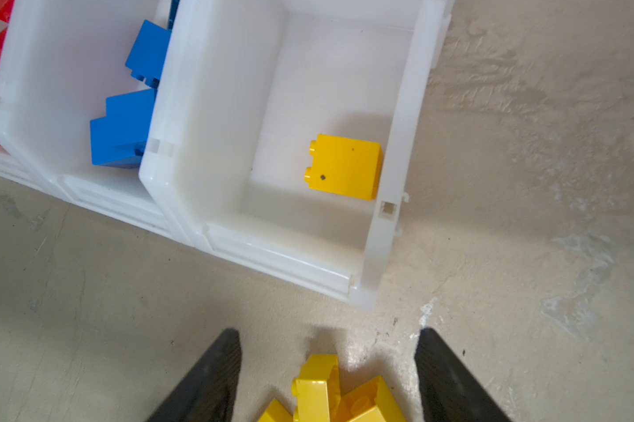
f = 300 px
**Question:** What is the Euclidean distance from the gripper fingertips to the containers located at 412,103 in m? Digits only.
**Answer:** 0.094

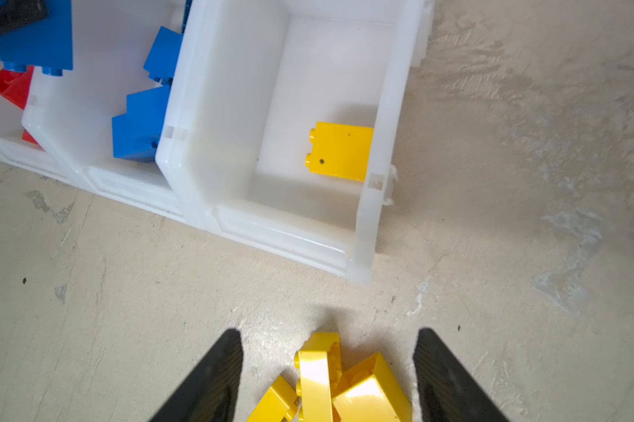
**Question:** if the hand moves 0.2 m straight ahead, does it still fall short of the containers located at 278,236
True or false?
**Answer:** False.

